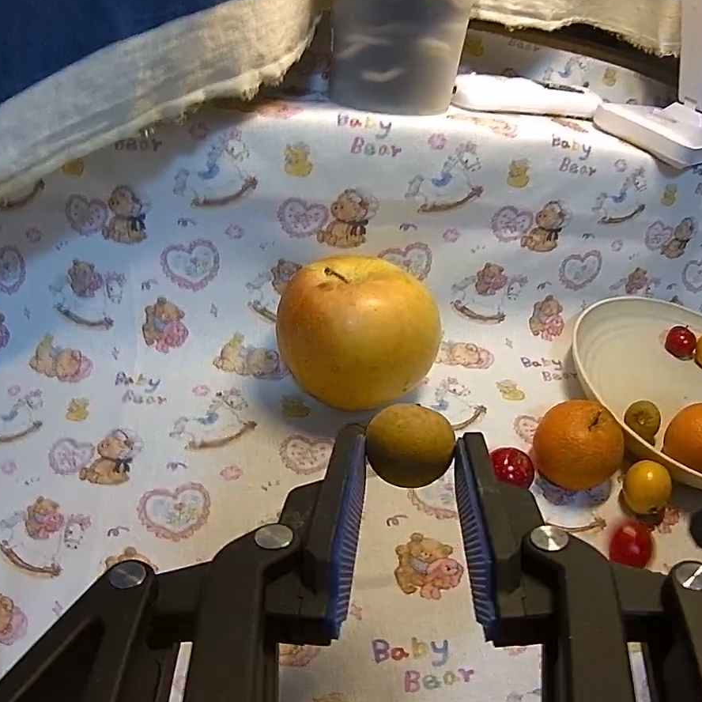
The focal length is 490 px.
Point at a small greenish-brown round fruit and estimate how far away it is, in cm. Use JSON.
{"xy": [408, 439], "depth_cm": 12.0}
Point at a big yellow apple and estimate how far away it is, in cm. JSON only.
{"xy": [360, 329], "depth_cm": 22.8}
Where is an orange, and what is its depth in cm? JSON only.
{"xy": [579, 443], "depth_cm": 22.1}
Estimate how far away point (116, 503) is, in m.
0.192
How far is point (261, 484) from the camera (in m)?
0.219
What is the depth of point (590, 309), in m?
0.339
